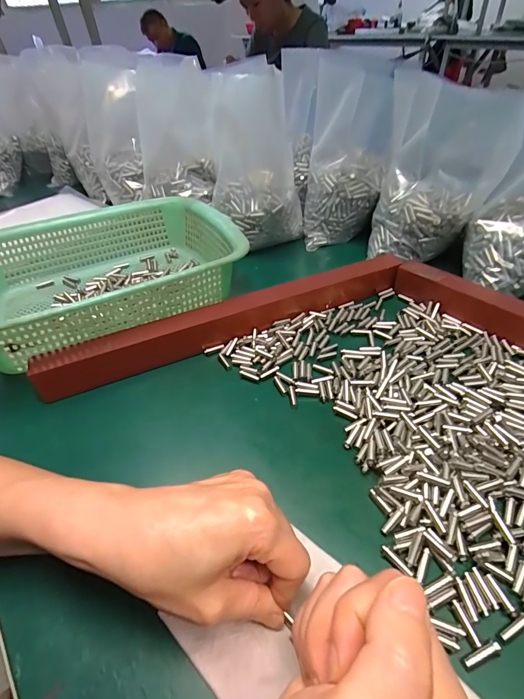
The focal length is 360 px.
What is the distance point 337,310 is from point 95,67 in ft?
1.778

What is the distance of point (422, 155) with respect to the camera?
1.322 ft

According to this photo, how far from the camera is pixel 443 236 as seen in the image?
0.427 m

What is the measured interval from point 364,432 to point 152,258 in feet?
1.216

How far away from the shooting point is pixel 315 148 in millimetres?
499

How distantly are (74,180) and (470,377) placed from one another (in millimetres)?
793

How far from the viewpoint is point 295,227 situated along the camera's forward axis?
52.7cm

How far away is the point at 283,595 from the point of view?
19.1 centimetres

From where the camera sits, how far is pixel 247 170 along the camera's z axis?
591 mm

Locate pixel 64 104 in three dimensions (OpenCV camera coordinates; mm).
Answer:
(-358, -445, 644)

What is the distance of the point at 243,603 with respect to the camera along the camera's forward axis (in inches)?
7.55

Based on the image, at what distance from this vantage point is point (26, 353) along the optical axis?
0.323 m

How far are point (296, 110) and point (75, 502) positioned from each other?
0.574 metres

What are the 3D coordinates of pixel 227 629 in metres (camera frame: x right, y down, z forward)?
(-0.019, 0.154, 0.207)

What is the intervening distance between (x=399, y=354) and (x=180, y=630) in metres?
0.275

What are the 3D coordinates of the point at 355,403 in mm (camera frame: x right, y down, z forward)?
(81, 46, 311)

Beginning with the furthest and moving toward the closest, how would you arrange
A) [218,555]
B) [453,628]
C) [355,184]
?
[355,184] → [453,628] → [218,555]

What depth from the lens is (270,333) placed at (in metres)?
0.381

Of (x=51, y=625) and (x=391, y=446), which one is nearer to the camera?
(x=51, y=625)

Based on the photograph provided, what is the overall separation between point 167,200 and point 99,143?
12.12 inches

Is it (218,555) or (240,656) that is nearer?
(218,555)

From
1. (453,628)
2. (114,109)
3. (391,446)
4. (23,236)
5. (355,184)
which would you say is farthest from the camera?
(114,109)

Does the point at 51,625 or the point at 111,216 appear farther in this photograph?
the point at 111,216
